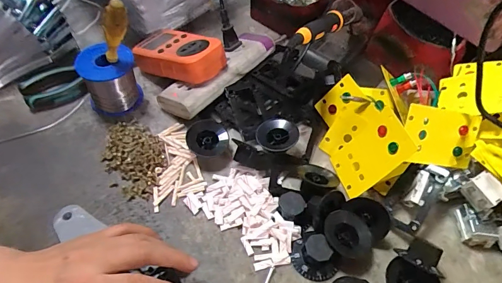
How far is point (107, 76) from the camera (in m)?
0.410
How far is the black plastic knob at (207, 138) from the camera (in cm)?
42.1
